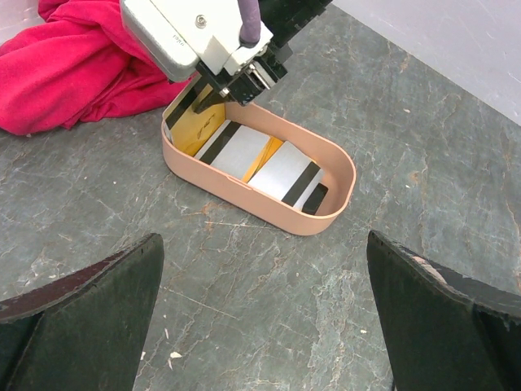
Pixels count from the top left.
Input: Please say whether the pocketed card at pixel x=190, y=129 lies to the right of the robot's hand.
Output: No.
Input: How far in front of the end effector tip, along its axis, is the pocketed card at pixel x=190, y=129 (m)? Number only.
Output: 0.182
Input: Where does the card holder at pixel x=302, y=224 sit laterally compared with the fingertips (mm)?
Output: right: 33
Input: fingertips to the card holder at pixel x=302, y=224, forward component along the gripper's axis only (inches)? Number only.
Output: 3.9
